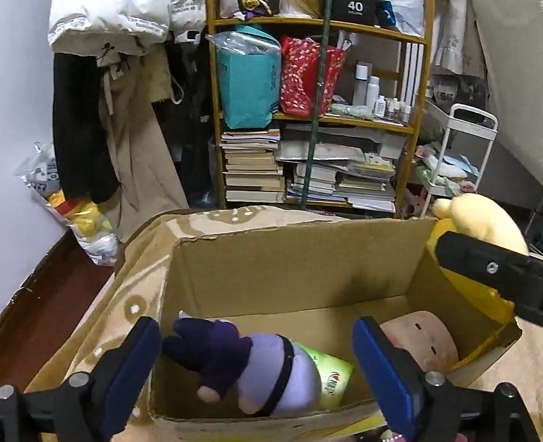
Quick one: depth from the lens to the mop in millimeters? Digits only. No mop in view
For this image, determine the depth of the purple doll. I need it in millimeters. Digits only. 147
